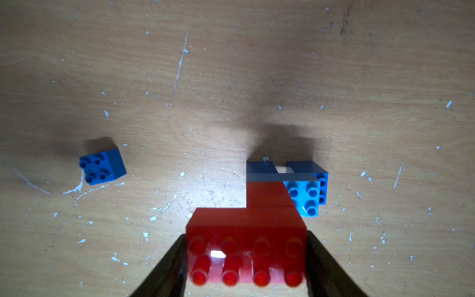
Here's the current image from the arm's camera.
Aligning the claw with the long red brick at <246, 231> in the end effector's frame takes 0.002 m to the right and 0.019 m up.
The z-distance from the camera to the long red brick at <246, 231> is 0.079 m.
